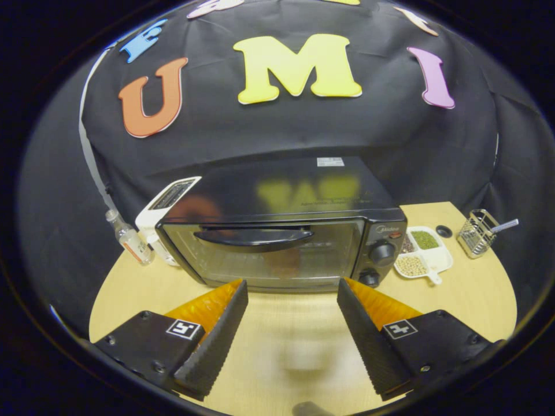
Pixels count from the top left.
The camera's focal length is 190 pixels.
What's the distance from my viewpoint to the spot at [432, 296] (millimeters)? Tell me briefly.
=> Close to 216 millimeters.
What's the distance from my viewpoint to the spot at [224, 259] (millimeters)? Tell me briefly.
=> Close to 253 millimeters.
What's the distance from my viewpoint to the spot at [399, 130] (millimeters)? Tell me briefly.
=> Close to 422 millimeters.
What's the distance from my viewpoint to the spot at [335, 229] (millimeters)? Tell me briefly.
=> Close to 191 millimeters.
